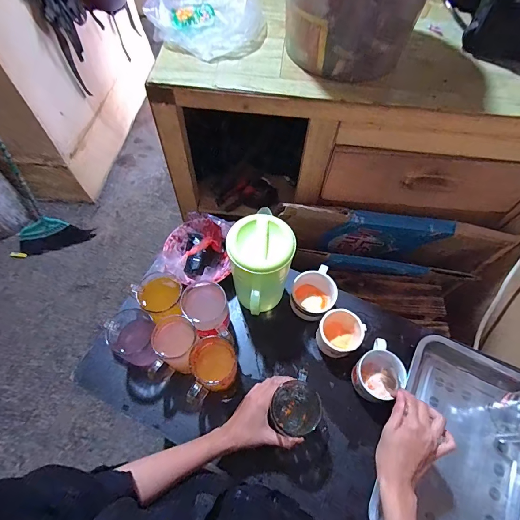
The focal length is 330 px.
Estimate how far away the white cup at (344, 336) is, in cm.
61.8
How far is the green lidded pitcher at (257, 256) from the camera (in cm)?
60.0
